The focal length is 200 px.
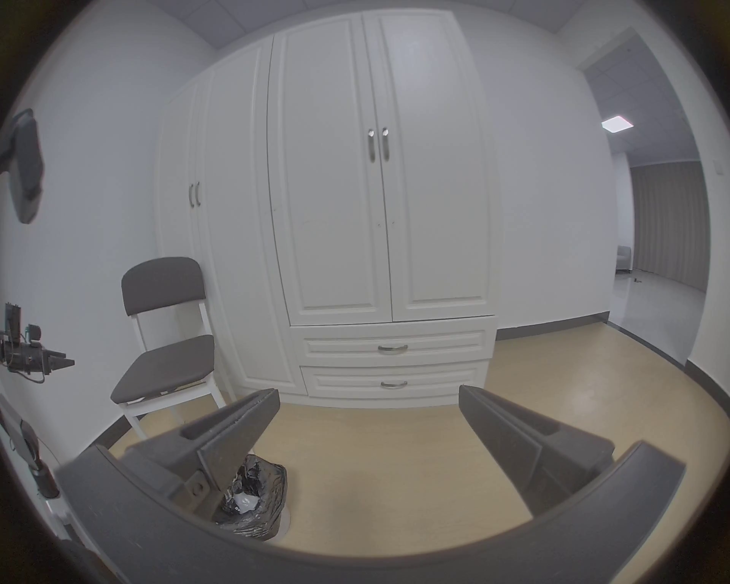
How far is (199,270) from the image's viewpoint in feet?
2.31

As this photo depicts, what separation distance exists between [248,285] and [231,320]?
21.0 cm

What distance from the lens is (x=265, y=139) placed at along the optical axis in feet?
1.86

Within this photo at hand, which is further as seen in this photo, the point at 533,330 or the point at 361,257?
the point at 533,330

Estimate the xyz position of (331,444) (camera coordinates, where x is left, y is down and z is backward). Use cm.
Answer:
(13.3, 60.6, -66.4)

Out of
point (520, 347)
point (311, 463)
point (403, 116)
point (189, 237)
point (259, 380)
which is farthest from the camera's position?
point (520, 347)

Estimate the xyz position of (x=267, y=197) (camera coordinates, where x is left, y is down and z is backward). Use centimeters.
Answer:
(35.2, -34.2, -62.9)

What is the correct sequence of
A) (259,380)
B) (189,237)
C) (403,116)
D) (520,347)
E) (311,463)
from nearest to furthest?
(403,116) < (311,463) < (189,237) < (259,380) < (520,347)

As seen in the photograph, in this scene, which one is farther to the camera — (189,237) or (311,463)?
(189,237)

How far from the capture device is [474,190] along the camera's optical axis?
0.55 meters

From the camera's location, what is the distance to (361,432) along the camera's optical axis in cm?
71.3

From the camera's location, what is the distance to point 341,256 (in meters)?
0.66

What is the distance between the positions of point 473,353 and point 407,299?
346 millimetres

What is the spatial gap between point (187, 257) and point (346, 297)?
2.403 feet

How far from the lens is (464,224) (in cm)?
58.7

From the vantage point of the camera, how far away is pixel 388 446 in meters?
0.64

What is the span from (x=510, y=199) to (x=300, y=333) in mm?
1404

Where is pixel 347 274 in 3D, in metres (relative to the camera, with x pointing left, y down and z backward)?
(0.058, -0.063, -0.676)

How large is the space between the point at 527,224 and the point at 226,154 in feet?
5.49

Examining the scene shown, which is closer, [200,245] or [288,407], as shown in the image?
[200,245]

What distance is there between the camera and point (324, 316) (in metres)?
0.72

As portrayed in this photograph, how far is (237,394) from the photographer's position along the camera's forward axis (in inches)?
36.54

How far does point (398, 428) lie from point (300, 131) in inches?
47.03
